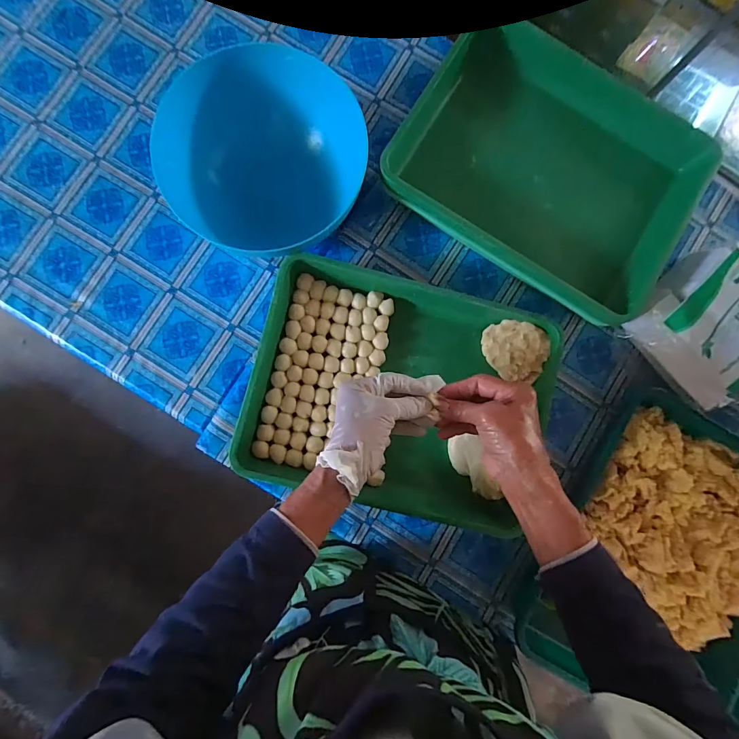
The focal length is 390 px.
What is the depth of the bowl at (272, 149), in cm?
48.7
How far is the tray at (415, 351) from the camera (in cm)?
48.0
